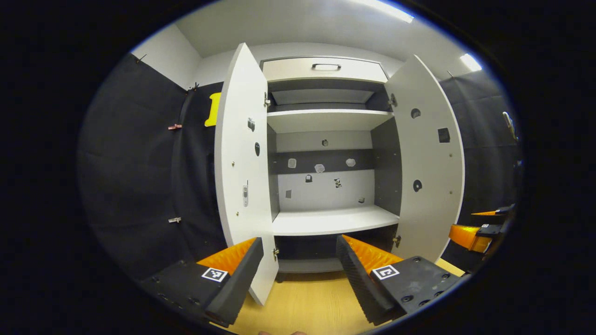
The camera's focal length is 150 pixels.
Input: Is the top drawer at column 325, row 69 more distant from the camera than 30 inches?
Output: Nope.
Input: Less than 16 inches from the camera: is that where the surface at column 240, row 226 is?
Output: Yep.
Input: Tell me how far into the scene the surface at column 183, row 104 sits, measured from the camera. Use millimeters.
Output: Maybe 762 millimeters.
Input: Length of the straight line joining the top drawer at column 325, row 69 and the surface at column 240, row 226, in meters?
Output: It comes to 0.619 meters.
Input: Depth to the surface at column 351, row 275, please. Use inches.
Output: Somewhere near 3.1 inches.
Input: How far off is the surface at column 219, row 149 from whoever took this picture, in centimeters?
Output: Approximately 21.1 centimeters.
